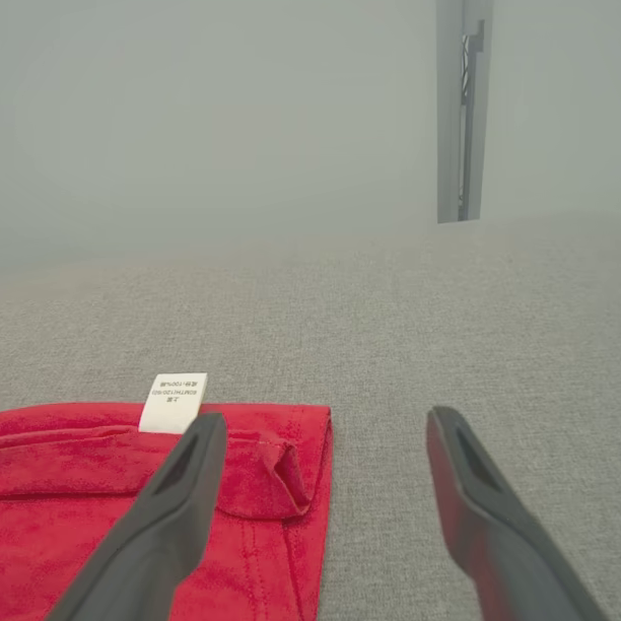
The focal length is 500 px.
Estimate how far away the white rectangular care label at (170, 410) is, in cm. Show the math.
Real size ≈ 2.9 cm
Endpoints: (164, 432), (181, 374)
Size in pixels = √((181 − 164)² + (432 − 374)²) = 60 px
Distance = focal length × real size / size in pixels = 500 × 2.9 / 60 = 24.2 cm
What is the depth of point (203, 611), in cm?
18.8
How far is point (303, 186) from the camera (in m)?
0.758
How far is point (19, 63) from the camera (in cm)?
67.6
